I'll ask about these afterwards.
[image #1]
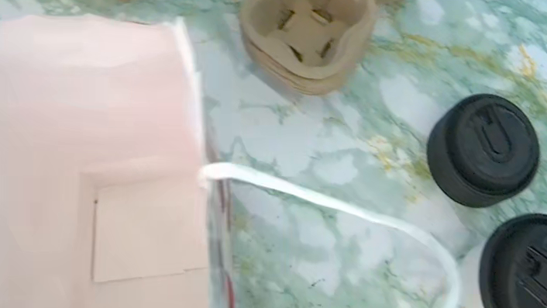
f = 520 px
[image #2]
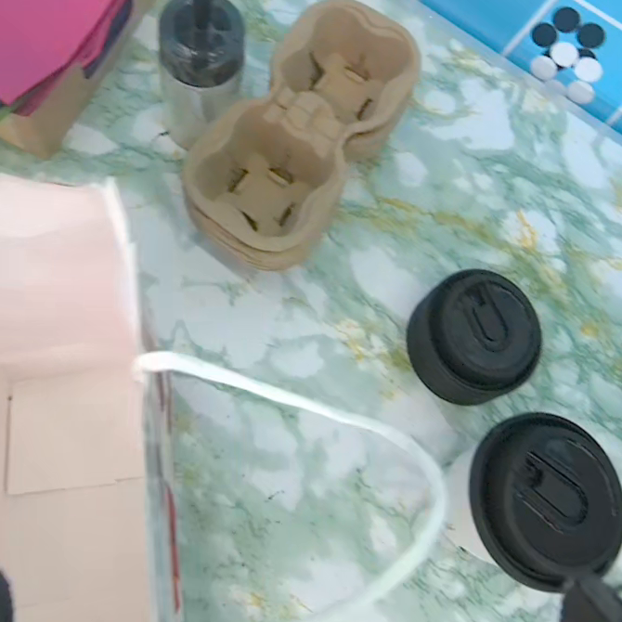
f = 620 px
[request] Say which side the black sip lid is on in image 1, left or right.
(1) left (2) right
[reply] 2
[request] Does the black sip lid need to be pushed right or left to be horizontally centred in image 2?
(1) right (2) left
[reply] 2
